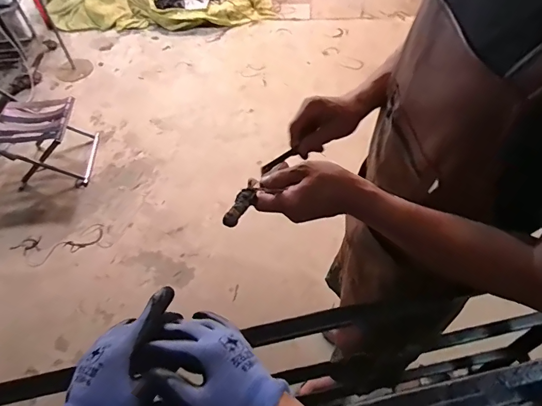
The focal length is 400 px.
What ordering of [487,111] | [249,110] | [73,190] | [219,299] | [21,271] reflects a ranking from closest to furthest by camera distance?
[487,111] → [219,299] → [21,271] → [73,190] → [249,110]

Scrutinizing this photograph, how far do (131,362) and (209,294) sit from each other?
1300 millimetres

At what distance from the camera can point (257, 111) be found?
236.6cm

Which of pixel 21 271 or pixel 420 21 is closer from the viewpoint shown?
pixel 420 21

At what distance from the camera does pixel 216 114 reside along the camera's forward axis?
234.8 centimetres

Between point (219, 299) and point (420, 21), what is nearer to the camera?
point (420, 21)

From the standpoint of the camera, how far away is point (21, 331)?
185.3 cm

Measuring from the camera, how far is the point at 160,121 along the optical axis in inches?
92.13

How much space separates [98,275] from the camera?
1.821m

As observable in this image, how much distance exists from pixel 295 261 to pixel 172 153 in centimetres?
99.8

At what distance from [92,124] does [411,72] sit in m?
2.310

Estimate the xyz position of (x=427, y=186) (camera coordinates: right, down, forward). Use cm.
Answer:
(20.3, -2.1, 52.3)

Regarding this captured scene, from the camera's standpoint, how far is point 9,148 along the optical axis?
7.612 ft

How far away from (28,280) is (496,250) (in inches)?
79.49

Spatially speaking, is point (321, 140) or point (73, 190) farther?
point (73, 190)

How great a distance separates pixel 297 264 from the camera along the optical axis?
1.615m

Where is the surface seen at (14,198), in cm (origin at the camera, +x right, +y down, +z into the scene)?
(-137.0, -2.6, 214.9)

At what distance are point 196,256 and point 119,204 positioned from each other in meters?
0.551

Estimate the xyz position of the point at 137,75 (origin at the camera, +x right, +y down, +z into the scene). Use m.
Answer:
(-0.880, -0.839, 2.652)

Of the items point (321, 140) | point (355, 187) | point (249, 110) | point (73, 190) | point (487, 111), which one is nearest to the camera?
point (487, 111)

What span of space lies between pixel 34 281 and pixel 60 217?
0.342 m

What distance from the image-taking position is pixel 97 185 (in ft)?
6.871

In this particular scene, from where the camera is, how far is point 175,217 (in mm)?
1900
